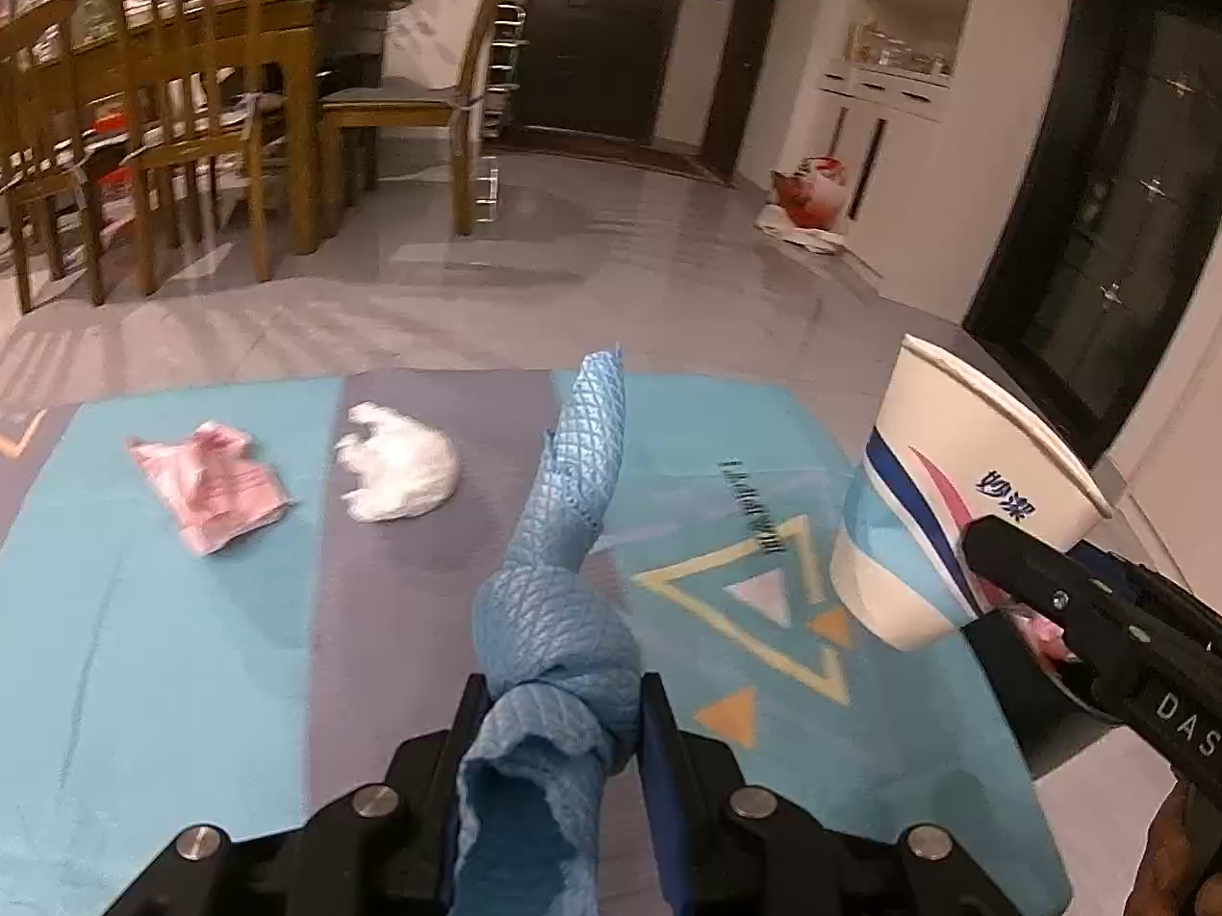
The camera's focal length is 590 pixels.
> When adding a border on one side to centre the pink crumpled wrapper, which side gets the border, left or right?
Left
> Was the camera aimed too far left to have the pink crumpled wrapper centred?
No
> After spinning the image half a turn, is the white crumpled tissue wad on the right-hand side?
Yes
> Does the white crumpled tissue wad fall inside the right half of the frame?
No
